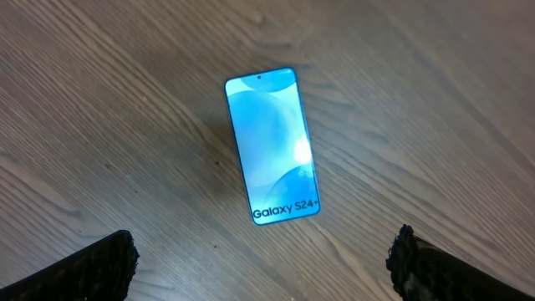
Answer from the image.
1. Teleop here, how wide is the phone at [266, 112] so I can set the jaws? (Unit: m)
Close to 0.074 m.
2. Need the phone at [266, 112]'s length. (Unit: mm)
I make the phone at [266, 112] about 155 mm.
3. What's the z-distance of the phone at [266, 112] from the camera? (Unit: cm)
Roughly 27.6 cm.
